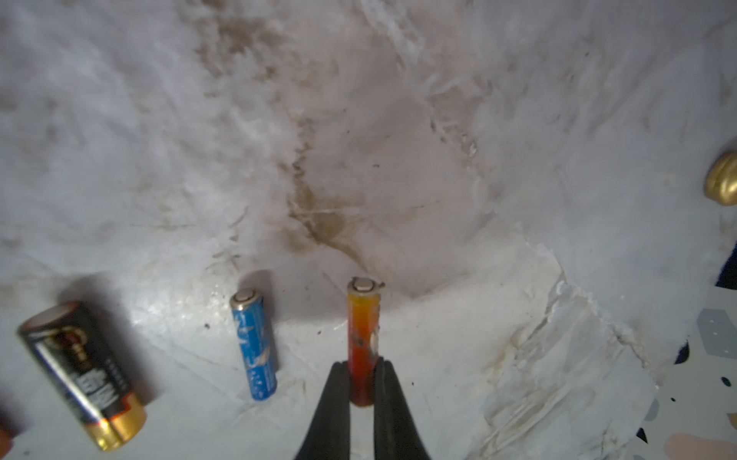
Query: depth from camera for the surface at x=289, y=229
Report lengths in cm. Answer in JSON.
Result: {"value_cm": 9.4}
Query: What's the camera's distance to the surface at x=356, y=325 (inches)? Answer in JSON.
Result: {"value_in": 2.9}
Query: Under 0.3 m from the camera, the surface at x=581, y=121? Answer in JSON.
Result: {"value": true}
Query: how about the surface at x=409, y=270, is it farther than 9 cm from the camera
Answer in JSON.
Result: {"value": true}
